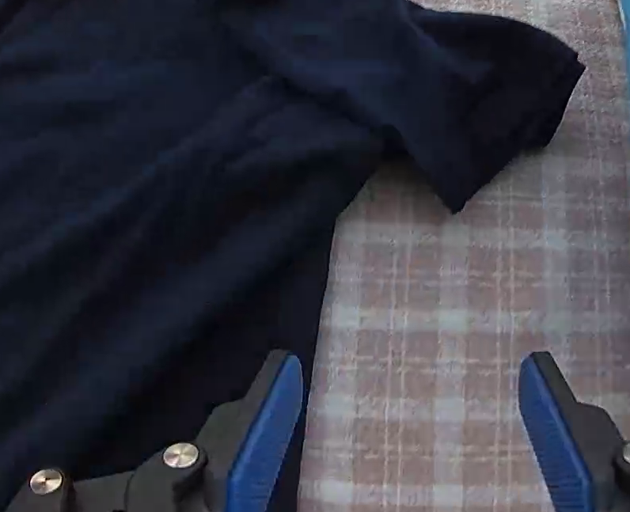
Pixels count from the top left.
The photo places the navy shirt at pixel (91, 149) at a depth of 25.2cm.
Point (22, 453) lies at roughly 21.4cm from the camera.
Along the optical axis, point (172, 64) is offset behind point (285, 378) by 15.1cm.
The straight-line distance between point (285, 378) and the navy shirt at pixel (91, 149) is 20.7cm.
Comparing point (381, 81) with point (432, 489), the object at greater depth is point (381, 81).
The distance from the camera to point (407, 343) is 21.4cm.
